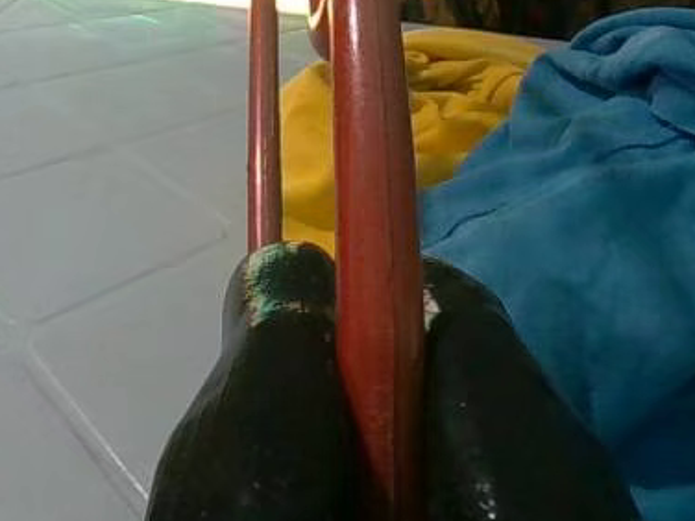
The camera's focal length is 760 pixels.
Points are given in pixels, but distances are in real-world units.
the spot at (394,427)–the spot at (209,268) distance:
25.2 cm.
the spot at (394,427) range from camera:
6.6 cm.
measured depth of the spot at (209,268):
31.0 cm.
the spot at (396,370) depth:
6.7 cm.
